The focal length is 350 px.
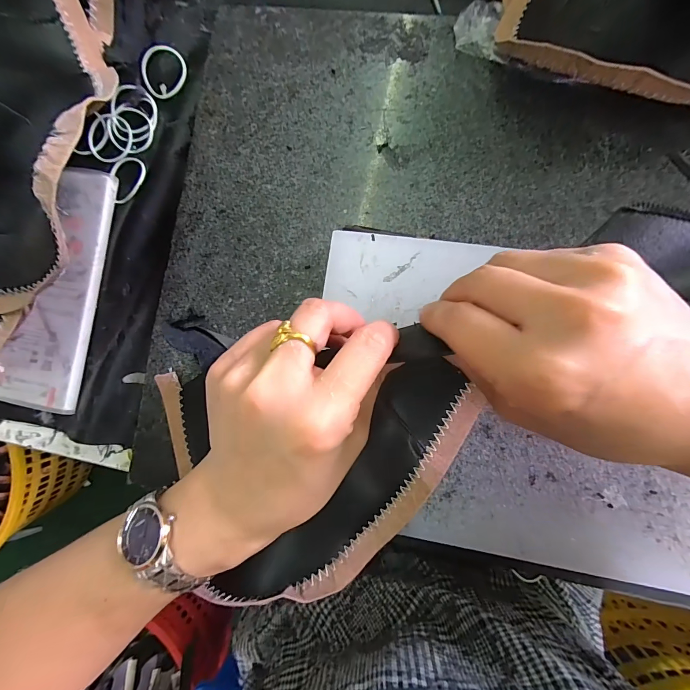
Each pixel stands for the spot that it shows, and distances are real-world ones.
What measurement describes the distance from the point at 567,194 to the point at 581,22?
4.86 inches

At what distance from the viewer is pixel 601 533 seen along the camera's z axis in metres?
0.217

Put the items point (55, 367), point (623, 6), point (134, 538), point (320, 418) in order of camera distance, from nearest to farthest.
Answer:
point (320, 418) → point (134, 538) → point (623, 6) → point (55, 367)

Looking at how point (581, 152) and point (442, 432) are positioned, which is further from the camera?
point (581, 152)

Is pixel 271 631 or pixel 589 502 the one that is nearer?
pixel 589 502

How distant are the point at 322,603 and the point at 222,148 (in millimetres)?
372

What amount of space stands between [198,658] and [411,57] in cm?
110.3

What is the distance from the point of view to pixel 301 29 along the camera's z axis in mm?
287

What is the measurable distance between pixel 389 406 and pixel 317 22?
311 millimetres

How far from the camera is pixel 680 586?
0.212 meters

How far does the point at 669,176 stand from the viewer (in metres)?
0.249

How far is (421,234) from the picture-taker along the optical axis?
0.265m

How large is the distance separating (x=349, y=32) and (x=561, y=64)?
163 mm

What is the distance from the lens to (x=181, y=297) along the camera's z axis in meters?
0.284

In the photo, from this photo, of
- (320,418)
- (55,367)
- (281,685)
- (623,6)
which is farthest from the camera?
(55,367)

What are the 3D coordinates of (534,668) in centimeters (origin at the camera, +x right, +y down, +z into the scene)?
(9.2, 15.8, 17.2)

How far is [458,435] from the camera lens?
8.80 inches

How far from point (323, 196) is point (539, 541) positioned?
281mm

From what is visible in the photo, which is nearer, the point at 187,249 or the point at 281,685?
the point at 281,685

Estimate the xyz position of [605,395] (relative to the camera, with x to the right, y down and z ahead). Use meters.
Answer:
(0.078, 0.015, 0.106)

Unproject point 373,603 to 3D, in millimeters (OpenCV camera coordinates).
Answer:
(20, 187, 254)

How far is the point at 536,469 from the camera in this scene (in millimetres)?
223

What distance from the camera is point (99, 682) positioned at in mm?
882
